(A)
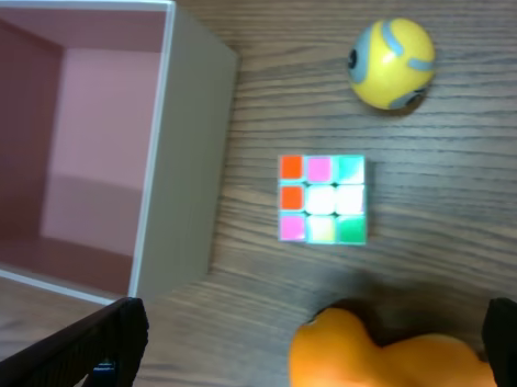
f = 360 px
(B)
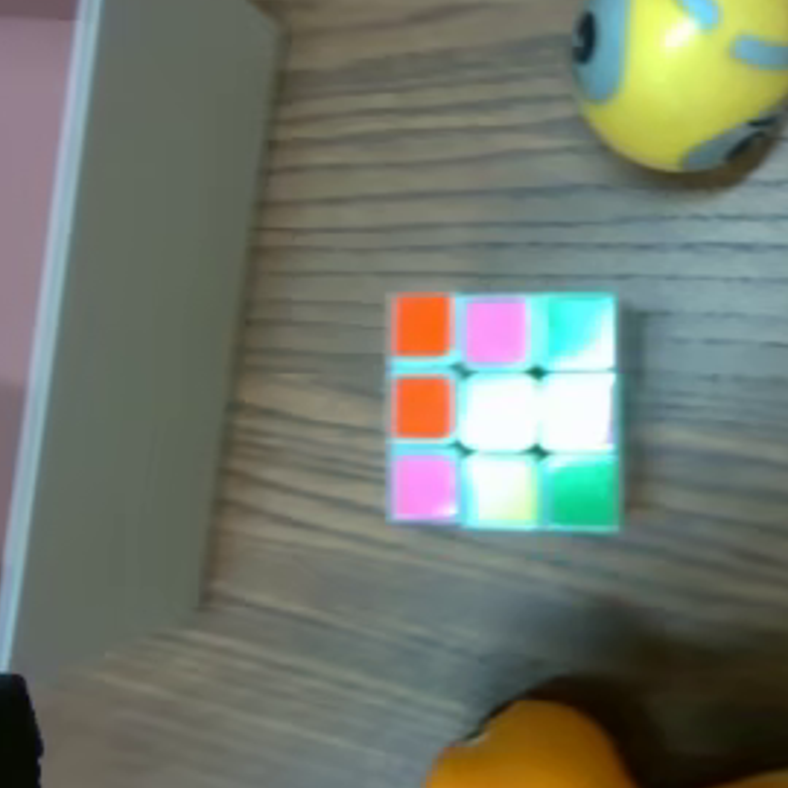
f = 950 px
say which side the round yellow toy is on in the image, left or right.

Right.

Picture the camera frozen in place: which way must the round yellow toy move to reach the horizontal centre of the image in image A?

Left.

